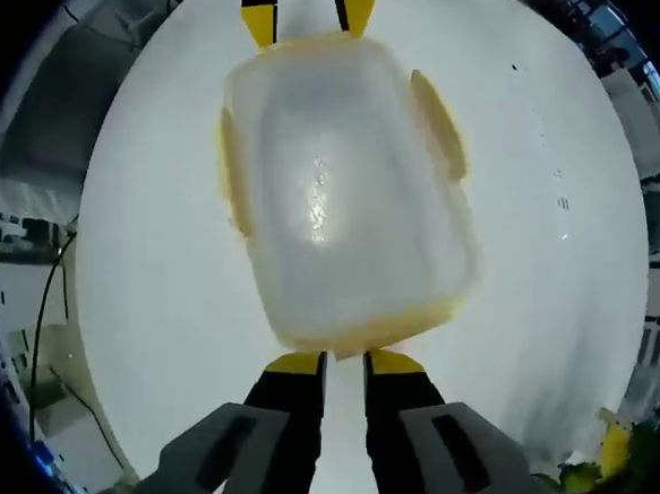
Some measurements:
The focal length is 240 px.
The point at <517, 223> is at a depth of 174mm.
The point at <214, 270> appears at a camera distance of 171mm.
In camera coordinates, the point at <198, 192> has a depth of 176mm.
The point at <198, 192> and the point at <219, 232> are 41mm apart.
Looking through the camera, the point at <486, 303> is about 169mm away.
